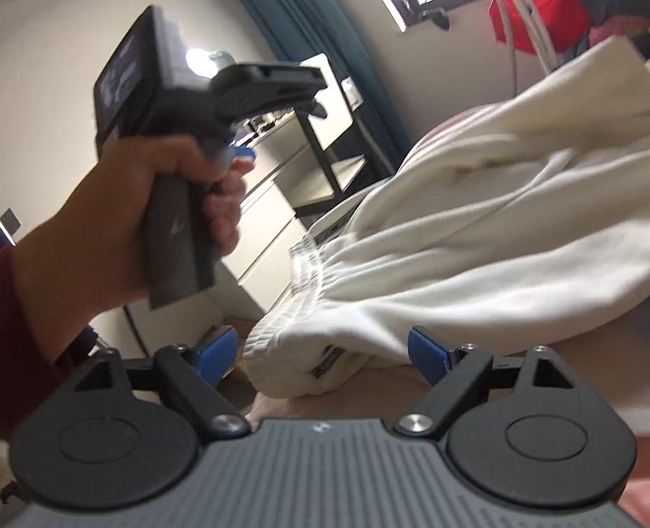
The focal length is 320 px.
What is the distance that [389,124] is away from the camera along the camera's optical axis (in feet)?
5.623

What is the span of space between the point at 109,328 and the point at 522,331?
4.897 feet

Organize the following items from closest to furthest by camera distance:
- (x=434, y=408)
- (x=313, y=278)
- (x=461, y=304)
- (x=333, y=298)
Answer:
(x=434, y=408) → (x=461, y=304) → (x=333, y=298) → (x=313, y=278)

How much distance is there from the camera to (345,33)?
1416 mm

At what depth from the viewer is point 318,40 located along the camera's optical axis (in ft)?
4.818

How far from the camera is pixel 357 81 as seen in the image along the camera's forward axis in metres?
1.598

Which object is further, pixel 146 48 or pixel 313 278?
pixel 313 278

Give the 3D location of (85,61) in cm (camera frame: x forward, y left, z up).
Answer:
(96.6, 112.8, 94.5)

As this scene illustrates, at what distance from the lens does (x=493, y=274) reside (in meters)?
0.229

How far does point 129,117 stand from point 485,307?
0.885 feet

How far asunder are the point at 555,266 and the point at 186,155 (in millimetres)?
268

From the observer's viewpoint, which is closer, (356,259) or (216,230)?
(216,230)

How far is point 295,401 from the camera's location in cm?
27.6

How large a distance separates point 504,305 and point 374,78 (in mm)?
1709

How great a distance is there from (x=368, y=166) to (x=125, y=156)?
1.463 metres

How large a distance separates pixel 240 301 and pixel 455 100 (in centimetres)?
145.1

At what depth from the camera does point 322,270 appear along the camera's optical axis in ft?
1.254

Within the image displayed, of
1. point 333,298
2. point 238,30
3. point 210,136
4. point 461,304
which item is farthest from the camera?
point 238,30

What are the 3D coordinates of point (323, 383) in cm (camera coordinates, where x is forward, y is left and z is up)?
(26.1, 0.2, -10.2)

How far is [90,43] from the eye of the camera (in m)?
0.953

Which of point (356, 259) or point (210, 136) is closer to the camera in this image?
point (210, 136)

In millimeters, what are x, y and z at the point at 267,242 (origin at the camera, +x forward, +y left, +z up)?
(1143, 205, 77)

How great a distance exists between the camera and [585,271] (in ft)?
0.586
